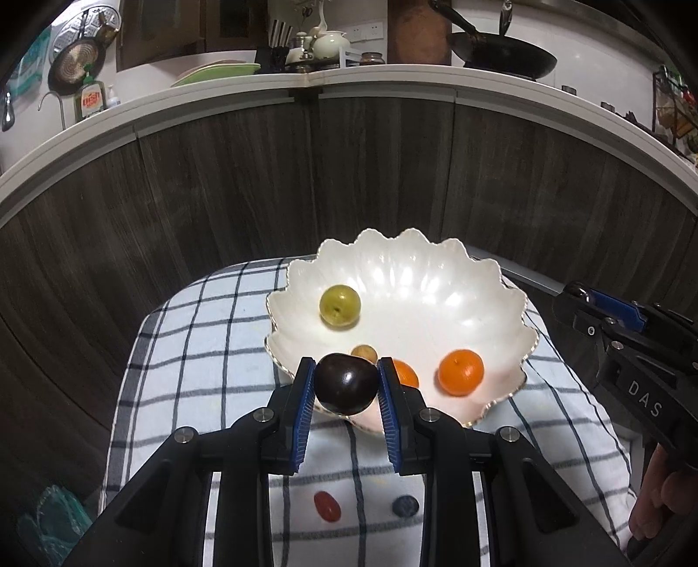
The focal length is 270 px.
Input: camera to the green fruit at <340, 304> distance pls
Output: Depth: 29.6 cm.
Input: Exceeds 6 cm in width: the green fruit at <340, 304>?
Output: No
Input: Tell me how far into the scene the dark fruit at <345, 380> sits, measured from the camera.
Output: That's 10.2 cm.
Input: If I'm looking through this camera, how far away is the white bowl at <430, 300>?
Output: Its depth is about 34.8 cm.
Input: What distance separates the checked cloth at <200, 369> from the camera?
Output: The depth is 27.5 cm.
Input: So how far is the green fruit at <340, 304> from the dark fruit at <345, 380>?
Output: Looks like 19.6 cm.
